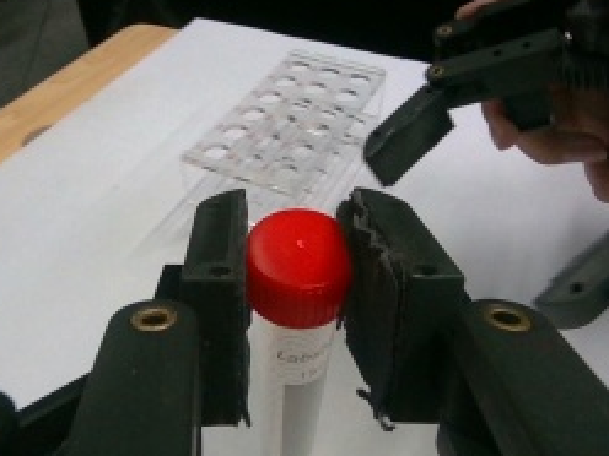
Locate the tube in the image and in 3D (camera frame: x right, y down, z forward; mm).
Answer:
(290,403), at (-3, 40, 122)

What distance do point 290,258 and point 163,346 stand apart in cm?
3.2

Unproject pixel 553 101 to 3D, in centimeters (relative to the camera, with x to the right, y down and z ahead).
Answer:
(10.4, -5.3, 23.4)

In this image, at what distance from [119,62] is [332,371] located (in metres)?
0.456

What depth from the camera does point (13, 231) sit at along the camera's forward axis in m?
0.372

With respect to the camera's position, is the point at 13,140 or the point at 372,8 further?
the point at 372,8

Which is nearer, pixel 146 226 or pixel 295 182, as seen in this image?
pixel 295 182

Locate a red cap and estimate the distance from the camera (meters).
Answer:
(295, 266), 0.089 meters

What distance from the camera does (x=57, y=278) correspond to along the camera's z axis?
0.344 meters

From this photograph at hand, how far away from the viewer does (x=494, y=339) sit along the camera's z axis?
0.226ft

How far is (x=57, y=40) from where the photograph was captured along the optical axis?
188.8 centimetres

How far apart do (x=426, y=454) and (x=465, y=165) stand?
0.241 meters

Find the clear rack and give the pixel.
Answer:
(286, 128)

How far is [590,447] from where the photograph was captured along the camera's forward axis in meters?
0.053

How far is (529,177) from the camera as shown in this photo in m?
0.431

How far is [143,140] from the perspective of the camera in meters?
0.453

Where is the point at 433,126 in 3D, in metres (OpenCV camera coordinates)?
(0.054, -0.043, 0.232)

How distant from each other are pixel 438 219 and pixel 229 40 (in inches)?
13.06

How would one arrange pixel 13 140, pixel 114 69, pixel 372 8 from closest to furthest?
pixel 13 140 → pixel 114 69 → pixel 372 8

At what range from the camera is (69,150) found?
44.1 cm
